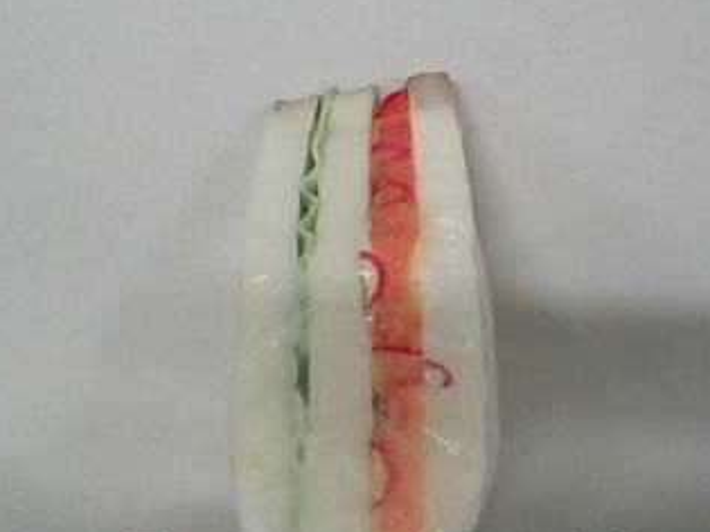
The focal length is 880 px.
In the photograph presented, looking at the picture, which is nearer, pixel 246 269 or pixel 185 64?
pixel 246 269

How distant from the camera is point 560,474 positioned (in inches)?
9.31

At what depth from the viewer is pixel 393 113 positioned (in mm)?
217

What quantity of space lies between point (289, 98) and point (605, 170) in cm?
8.4

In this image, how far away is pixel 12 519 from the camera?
0.256 metres

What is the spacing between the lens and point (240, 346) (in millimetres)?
183

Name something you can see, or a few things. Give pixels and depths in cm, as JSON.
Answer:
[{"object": "sandwich", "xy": [355, 436], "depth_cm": 16.5}]

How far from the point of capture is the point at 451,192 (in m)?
0.201

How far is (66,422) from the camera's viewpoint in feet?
0.821

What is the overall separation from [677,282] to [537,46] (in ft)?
0.237

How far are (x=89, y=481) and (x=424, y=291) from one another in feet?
0.408

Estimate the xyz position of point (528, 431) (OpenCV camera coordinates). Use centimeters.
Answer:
(4.8, 4.6, 23.6)

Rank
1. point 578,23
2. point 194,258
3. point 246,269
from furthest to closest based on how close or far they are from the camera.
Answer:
point 194,258
point 578,23
point 246,269

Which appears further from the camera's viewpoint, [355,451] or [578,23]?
[578,23]

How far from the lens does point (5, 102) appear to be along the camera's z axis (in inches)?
9.39

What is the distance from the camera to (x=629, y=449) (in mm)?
233

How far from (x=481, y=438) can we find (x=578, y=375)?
0.250ft

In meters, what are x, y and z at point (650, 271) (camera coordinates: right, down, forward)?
(0.079, 0.001, 0.226)
